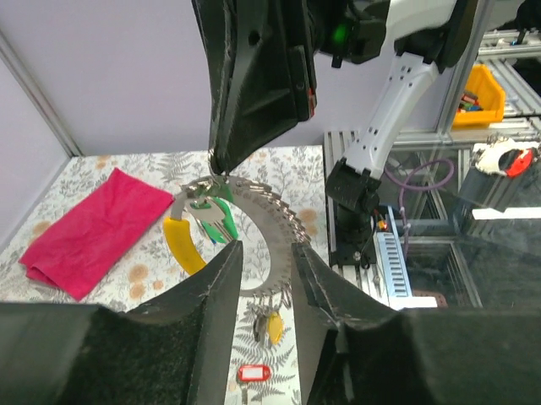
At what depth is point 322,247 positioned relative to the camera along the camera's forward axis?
63.3 centimetres

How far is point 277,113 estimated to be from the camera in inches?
9.14

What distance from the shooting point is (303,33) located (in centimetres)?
21.8

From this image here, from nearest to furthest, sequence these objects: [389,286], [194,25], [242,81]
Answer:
[242,81]
[389,286]
[194,25]

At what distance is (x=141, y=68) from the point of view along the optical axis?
78.1 cm

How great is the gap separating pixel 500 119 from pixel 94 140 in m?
1.093

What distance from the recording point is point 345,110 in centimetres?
83.2

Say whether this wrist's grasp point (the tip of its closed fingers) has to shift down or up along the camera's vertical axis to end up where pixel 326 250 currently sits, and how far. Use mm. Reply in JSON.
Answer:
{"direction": "down", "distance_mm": 64}

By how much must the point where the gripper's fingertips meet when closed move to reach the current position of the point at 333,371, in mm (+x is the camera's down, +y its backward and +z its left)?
(11, 91, -15)

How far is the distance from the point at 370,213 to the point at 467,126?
457mm

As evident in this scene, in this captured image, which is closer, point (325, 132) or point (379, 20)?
point (379, 20)

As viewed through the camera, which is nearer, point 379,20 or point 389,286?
point 379,20

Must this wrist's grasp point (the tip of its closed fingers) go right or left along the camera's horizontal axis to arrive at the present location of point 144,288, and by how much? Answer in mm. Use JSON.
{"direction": "left", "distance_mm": 234}

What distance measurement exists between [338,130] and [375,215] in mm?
304

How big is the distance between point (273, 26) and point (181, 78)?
25.96 inches

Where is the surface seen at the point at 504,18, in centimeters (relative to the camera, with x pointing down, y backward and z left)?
(-79.4, -137.4, -97.8)

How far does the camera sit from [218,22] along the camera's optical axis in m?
0.201

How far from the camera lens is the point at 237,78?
7.56 inches

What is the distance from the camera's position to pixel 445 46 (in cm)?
47.1

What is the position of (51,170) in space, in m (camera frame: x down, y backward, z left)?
(-0.098, -0.888, 0.605)

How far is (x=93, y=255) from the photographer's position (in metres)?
0.649

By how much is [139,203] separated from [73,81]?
371 mm

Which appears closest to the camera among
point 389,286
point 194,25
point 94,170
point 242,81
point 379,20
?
point 242,81

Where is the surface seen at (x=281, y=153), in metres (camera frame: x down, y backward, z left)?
(-0.137, -0.842, -0.024)

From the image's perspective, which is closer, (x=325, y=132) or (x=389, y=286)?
(x=389, y=286)

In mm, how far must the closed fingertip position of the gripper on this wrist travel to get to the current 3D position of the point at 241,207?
56

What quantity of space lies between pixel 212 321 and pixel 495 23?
71.62 inches
